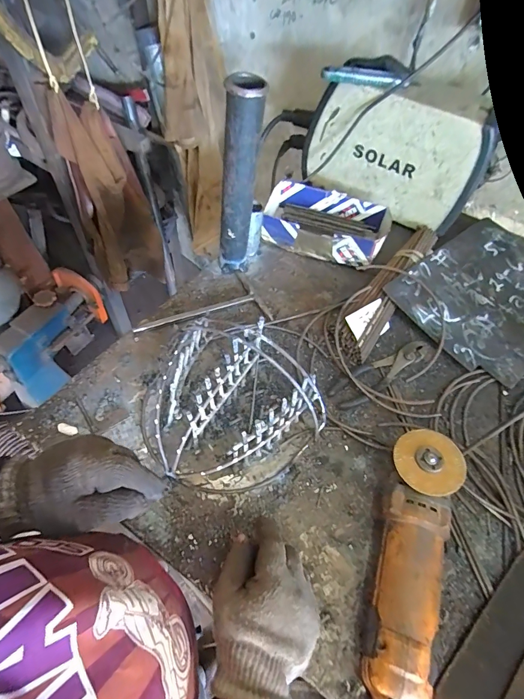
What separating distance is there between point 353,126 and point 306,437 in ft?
1.901

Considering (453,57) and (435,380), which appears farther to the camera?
(453,57)

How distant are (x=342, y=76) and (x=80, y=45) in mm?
583

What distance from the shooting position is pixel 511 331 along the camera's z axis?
0.620 metres

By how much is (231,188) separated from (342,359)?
0.308 metres

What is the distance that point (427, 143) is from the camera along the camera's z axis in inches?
25.10

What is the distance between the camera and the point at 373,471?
19.11 inches

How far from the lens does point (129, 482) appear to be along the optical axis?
0.338 meters

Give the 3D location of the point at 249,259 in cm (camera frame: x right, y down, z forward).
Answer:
(-2.5, -17.2, 68.7)

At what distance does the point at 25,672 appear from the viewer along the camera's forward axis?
0.657 ft

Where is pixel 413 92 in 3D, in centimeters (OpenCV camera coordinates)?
(26.3, -44.6, 62.3)

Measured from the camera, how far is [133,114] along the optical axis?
106.9cm

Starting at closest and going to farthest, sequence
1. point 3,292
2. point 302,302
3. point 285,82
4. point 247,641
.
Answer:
point 247,641 < point 302,302 < point 285,82 < point 3,292

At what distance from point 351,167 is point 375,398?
49.9 centimetres

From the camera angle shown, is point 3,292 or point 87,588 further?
point 3,292

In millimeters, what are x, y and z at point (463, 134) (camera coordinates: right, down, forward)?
(337, -360, 601)

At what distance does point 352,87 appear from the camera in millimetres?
634

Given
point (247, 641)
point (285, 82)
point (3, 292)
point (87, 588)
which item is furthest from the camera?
point (3, 292)

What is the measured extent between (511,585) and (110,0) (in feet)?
4.532

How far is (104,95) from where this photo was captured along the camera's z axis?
1093mm

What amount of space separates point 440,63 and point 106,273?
0.961 m

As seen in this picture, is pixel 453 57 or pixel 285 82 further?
pixel 285 82

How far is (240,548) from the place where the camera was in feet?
1.240
